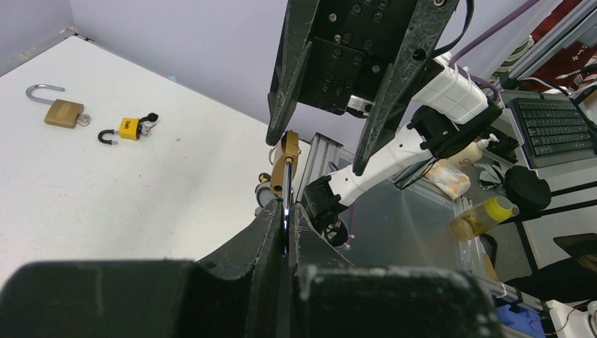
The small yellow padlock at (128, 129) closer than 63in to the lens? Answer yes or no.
yes
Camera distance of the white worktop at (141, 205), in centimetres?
around 60.3cm
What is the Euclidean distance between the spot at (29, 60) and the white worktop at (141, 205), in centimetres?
around 46.2cm
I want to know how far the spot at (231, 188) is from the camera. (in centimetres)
around 70.5cm
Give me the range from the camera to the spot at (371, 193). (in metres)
around 0.873m
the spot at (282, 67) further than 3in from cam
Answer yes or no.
yes
